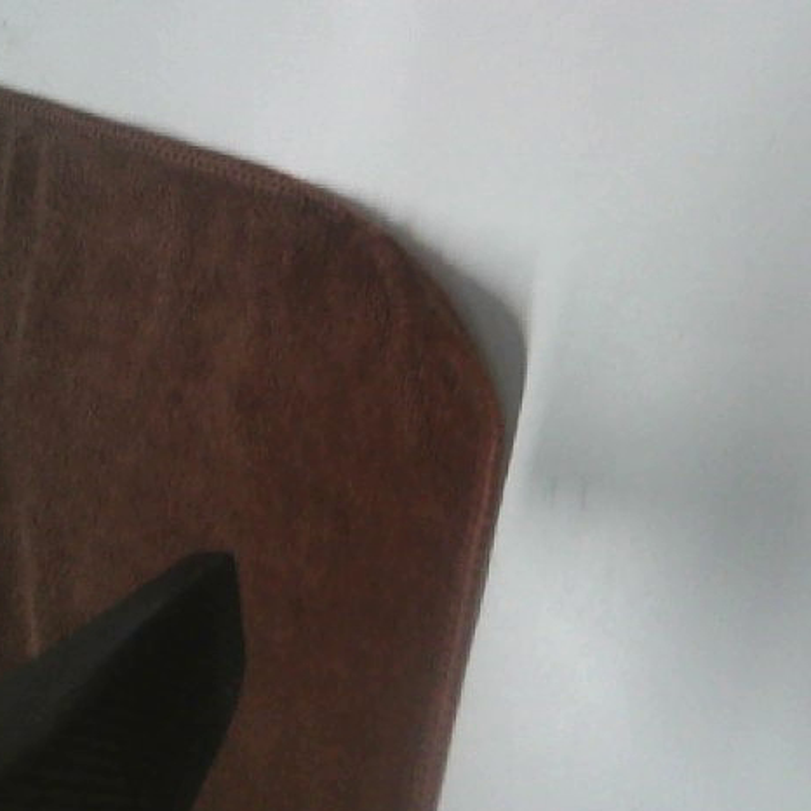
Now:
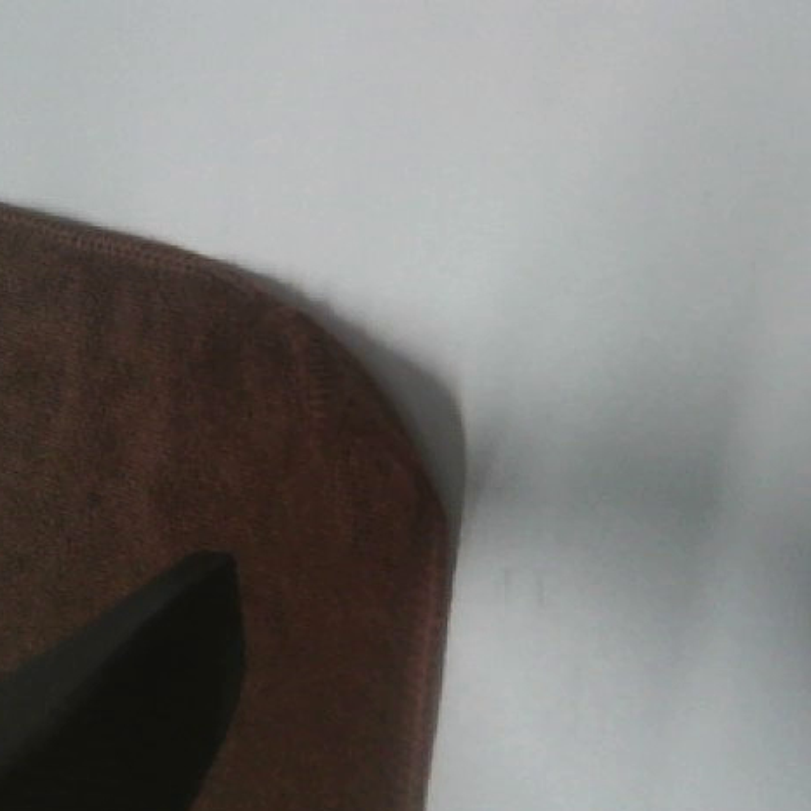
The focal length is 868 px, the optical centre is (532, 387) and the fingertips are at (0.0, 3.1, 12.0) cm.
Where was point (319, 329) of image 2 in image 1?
[400, 251]
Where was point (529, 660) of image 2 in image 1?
[567, 558]
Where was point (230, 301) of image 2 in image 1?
[320, 221]
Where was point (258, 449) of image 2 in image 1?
[335, 359]
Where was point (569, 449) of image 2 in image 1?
[621, 370]
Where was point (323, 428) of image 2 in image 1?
[397, 343]
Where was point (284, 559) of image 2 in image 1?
[351, 461]
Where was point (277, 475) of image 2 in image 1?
[351, 384]
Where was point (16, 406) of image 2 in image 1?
[107, 309]
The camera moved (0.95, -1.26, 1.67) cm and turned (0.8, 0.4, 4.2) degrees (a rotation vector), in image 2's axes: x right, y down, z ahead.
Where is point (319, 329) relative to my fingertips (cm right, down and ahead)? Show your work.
Same point in image 1: (400, 251)
Lens distortion: small
Corrected for the turn = (400, 251) rotated by (-0.8, -0.4, -4.2) degrees = (385, 273)
Disparity in x = 385 - 319 = 66 px
Pixels from centre = 385 - 532 = -147 px
Depth = (focal length * move right - pixels from centre * move ahead) / disparity = (868 * 0.95 - (-147) * 1.67) / 66 = (824.6 - (-245.49)) / 66 = 1070.09 / 66 = 16.2 cm
Right of the camera = (x - centre x) * depth / focal length = (319 - 532) * 16.2 / 868 = -4.0 cm
Down from the camera = (y - centre y) * depth / focal length = (329 - 387) * 16.2 / 868 = -1.1 cm
From the fingertips = (right, down, depth) - fingertips = (-4.0, -1.1, 16.2) - (0.0, 3.1, 12.0) = (-4.0, -4.2, 4.2) cm
Would the fingertips close on that exact spot? no
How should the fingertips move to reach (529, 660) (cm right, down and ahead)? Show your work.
Same point in image 1: (567, 558)
Lens distortion: small
Corrected for the turn = (567, 558) rotated by (-0.8, -0.4, -4.2) degrees = (574, 568)
Disparity in y = 568 - 660 = -92 px
Pixels from centre = 568 - 387 = 181 px
Depth = (focal length * move down - pixels from centre * move ahead) / disparity = (868 * (-1.26) - 181 * 1.67) / (-92) = (-1093.68 - 302.27) / (-92) = -1395.95 / (-92) = 15.2 cm
Right of the camera = (x - centre x) * depth / focal length = (529 - 532) * 15.2 / 868 = -0.1 cm
Down from the camera = (y - centre y) * depth / focal length = (660 - 387) * 15.2 / 868 = 4.8 cm
From the fingertips = (right, down, depth) - fingertips = (-0.1, 4.8, 15.2) - (0.0, 3.1, 12.0) = (-0.1, 1.7, 3.2) cm
Would the fingertips close on that exact spot? no
